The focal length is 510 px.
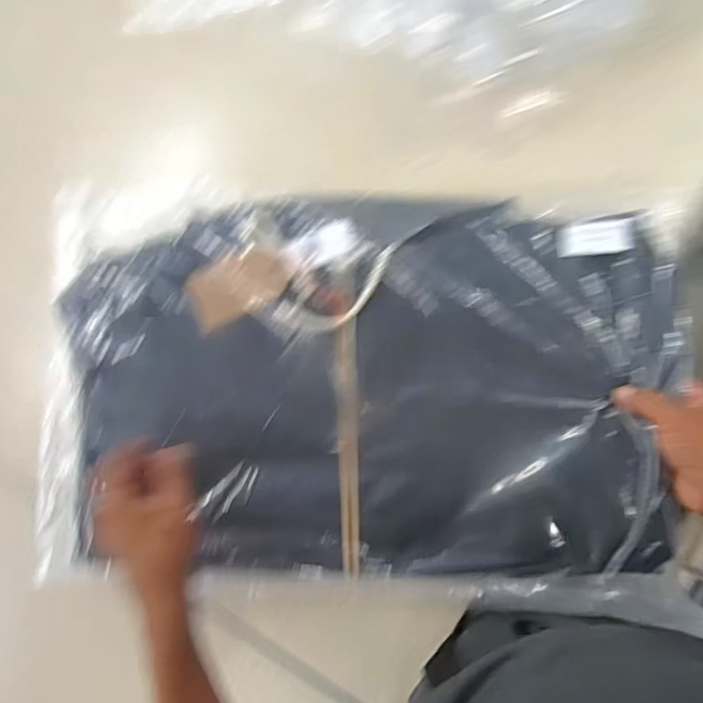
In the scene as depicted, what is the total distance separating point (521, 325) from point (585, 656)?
27.0 cm

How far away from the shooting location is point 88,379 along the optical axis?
0.507 meters

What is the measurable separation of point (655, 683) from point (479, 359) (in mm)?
272

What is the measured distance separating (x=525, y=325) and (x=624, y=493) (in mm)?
168

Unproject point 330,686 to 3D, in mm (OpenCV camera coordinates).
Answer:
(-22, 346, 488)

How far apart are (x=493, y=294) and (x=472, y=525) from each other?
21.4 centimetres

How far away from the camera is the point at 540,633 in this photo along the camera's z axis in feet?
1.296

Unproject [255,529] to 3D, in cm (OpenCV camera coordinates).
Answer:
(-9.6, 17.9, 48.7)

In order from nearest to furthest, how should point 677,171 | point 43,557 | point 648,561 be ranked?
point 648,561 < point 43,557 < point 677,171

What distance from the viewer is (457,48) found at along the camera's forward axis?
564 millimetres

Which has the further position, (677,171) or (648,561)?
(677,171)

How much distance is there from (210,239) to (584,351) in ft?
1.215

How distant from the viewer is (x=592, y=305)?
1.540 ft

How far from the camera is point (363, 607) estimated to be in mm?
483

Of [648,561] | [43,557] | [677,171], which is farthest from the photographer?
[677,171]

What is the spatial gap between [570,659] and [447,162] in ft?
1.647

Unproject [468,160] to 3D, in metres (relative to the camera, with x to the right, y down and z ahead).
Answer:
(0.129, -0.211, 0.605)

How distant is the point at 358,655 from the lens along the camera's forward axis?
485 mm

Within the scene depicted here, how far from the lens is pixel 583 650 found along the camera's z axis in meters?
0.361

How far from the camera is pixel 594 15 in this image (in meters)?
0.546

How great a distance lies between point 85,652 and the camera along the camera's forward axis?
3.020ft

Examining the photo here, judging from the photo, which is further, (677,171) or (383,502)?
(677,171)
